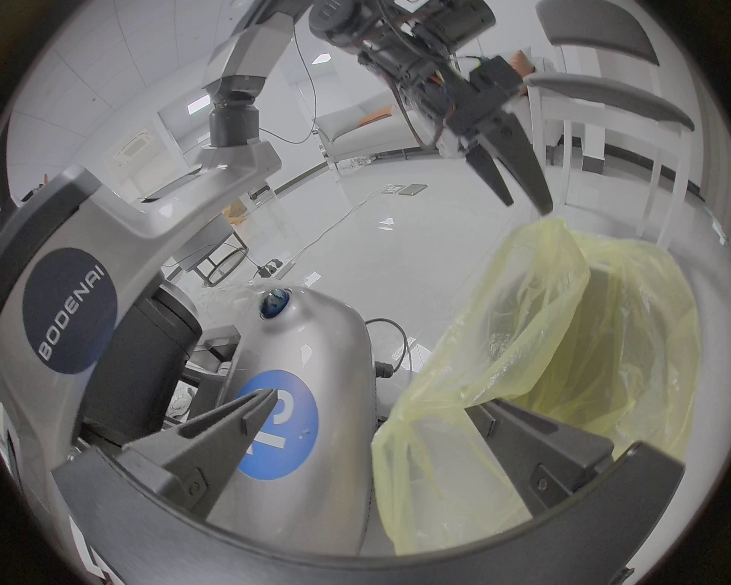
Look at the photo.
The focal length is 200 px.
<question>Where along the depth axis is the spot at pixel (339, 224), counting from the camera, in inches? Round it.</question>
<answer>Maybe 40 inches.</answer>
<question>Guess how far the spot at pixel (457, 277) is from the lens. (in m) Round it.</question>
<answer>The depth is 0.50 metres.</answer>
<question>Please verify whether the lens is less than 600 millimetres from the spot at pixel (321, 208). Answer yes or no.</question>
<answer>No</answer>
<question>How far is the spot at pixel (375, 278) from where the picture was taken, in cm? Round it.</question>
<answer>62 centimetres from the camera.</answer>
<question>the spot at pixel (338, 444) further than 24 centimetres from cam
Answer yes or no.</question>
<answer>No</answer>
